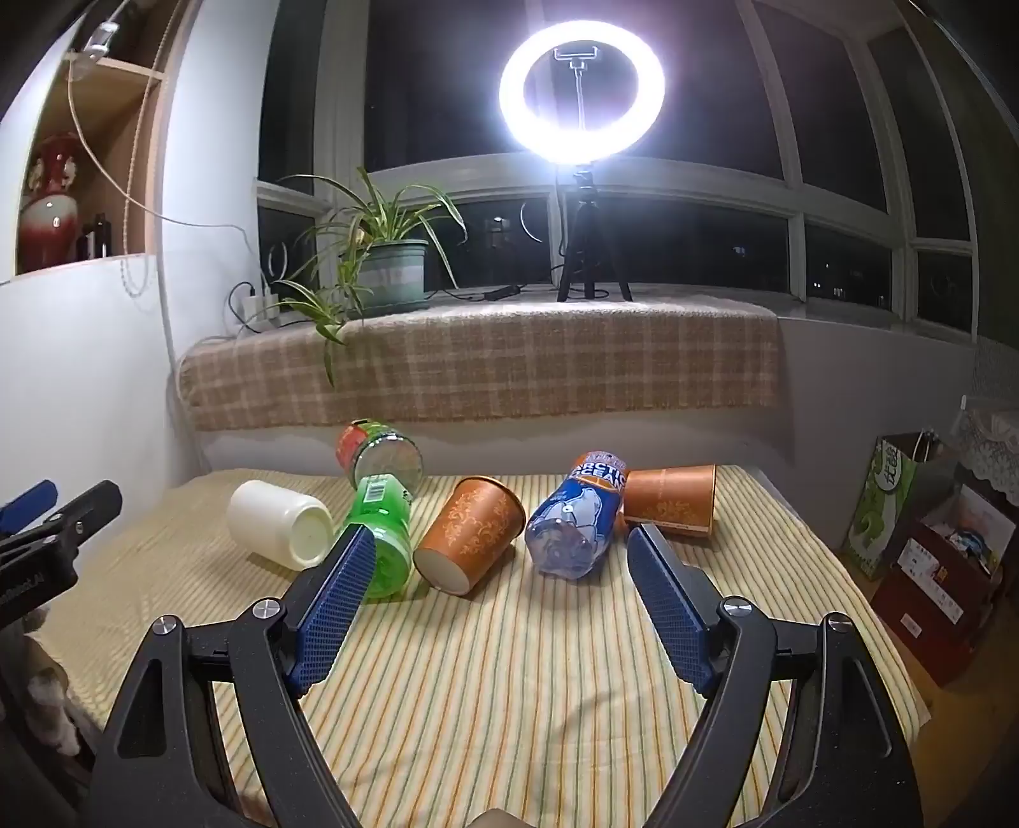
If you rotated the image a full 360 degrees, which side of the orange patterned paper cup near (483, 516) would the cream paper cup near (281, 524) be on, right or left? Left
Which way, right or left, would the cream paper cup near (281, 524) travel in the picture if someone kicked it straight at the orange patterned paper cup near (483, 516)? Right
